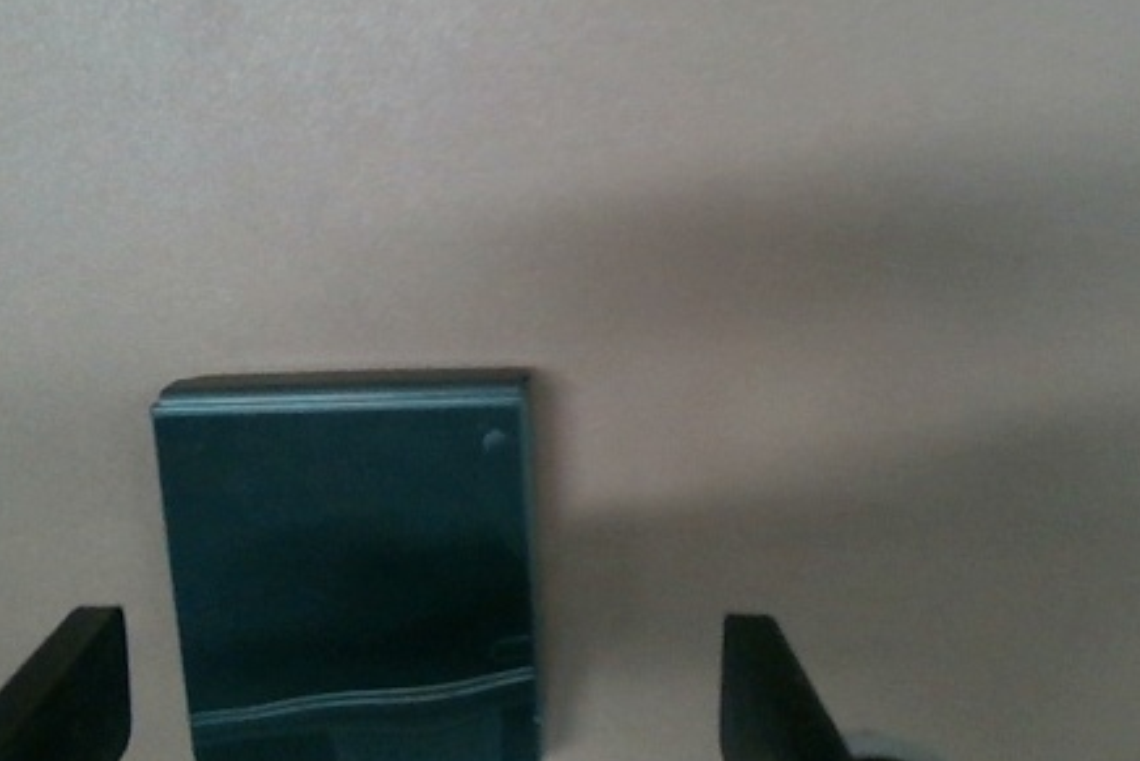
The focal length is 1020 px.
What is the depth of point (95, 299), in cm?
20.9
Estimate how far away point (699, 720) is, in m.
0.21
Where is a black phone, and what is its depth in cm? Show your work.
Pixel: (349, 568)
Endpoints: (173, 590), (534, 579)
Apparent size = sqrt((534 - 173)^2 + (590 - 579)^2) = 361 px
Physical size: about 7.2 cm
Depth = focal length * physical size / apparent size = 1020 * 7.2 / 361 = 20.3 cm
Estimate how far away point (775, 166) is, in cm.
19.3
